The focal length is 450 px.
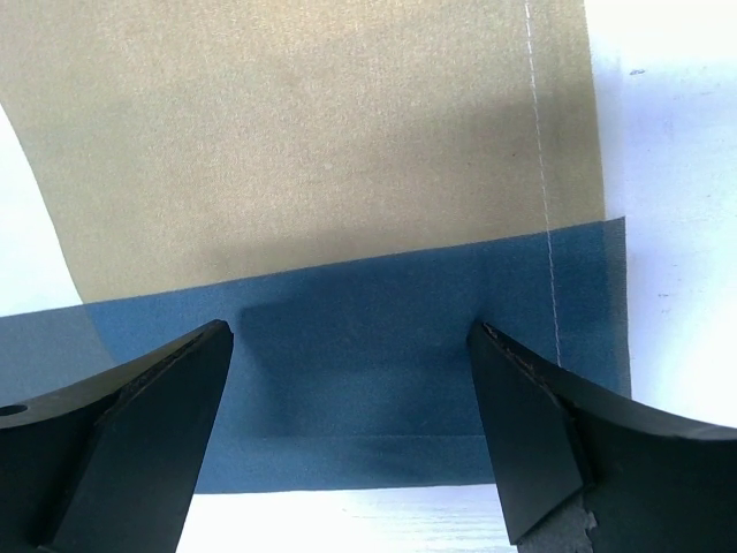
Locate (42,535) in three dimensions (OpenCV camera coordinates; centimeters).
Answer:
(-5.1, 3.9, 6.9)

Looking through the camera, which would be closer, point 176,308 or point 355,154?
point 355,154

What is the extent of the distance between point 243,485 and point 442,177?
0.499 ft

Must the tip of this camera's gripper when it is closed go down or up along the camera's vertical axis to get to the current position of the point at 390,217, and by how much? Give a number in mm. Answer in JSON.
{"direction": "up", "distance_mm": 37}

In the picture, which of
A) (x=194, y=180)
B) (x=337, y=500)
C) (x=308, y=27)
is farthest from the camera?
(x=337, y=500)

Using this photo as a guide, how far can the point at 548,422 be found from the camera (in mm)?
88

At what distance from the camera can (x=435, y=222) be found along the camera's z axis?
0.449 feet

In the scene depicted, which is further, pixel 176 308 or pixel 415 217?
pixel 176 308

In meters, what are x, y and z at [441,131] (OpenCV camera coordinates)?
(0.021, -0.043, 0.127)

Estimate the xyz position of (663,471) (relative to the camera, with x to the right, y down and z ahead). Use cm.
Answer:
(3.6, 2.3, 5.4)

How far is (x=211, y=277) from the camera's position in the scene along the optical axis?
157 mm

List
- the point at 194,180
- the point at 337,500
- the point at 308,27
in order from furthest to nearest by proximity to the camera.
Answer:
the point at 337,500
the point at 194,180
the point at 308,27

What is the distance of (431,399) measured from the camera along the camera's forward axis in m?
0.160

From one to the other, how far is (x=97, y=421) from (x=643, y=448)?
0.086 m

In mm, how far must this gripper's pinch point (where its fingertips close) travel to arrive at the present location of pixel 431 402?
40

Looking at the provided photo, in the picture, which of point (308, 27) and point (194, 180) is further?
point (194, 180)

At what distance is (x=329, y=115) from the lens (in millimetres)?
131

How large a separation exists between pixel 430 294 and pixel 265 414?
8.2cm

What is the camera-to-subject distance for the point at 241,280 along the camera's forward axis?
15.5 centimetres

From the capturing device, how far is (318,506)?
0.190 metres

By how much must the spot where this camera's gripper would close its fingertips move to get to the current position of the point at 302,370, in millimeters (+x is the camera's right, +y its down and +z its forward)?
(-18, 15, 15)

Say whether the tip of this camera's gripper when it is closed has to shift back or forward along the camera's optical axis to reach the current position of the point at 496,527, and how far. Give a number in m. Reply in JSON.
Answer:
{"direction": "forward", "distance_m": 0.028}

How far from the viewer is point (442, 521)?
18.1 centimetres

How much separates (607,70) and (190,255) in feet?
0.450

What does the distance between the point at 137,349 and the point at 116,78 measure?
96 millimetres

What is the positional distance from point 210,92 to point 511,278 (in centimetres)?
10.7

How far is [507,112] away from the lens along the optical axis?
12.3 cm
